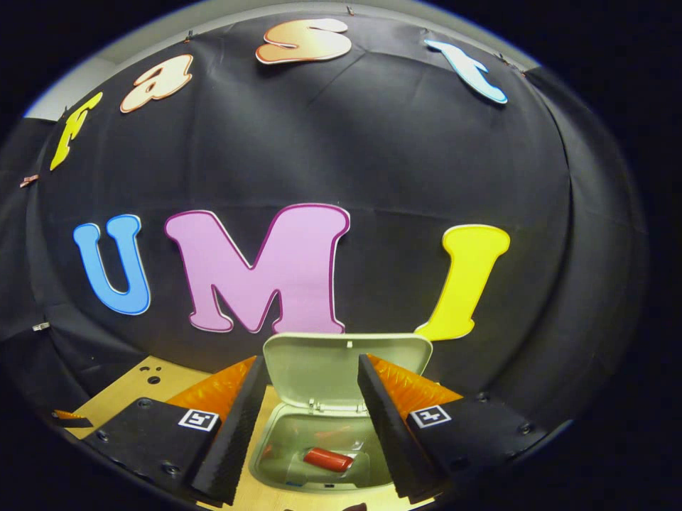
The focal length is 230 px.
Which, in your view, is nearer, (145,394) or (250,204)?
(250,204)

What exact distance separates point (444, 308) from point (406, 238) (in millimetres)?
186

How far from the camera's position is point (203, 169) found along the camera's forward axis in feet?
1.03

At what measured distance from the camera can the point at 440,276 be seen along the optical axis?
1.269 feet

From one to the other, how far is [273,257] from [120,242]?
37.8 cm

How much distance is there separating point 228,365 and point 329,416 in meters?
0.39

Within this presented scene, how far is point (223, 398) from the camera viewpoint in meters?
0.08

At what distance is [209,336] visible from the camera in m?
0.44

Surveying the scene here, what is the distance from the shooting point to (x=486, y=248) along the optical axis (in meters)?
0.36

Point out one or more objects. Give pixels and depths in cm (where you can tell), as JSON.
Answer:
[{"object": "red pop can", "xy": [329, 459]}, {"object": "lid", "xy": [322, 368], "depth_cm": 23.4}, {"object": "bin", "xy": [280, 471]}]

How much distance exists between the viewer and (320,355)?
22.6 cm

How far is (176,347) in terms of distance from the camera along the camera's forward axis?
476 mm

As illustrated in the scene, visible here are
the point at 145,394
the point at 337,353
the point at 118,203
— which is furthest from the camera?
the point at 145,394

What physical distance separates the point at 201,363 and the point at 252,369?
1.980 ft

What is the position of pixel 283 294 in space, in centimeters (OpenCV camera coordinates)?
(-10.1, 8.0, 39.3)

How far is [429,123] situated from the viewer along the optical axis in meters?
0.30

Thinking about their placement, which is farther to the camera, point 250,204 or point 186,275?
point 186,275

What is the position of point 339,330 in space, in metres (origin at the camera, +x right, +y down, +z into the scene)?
(0.000, 0.166, 0.427)
